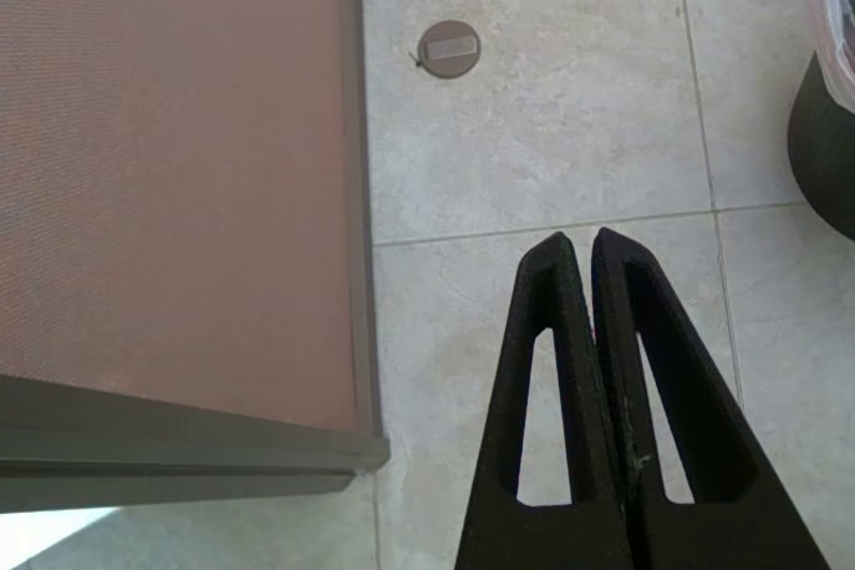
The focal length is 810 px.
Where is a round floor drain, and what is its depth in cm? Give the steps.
Pixel: (448, 46)
Opposite edges: (418, 49), (479, 49)
Apparent size = 479 − 418 = 61 px
True size ≈ 5.8 cm
Depth = focal length × true size ÷ apparent size = 810 × 5.8 ÷ 61 = 77.0 cm
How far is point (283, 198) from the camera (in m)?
0.525
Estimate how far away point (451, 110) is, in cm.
75.1
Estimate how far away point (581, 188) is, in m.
0.723
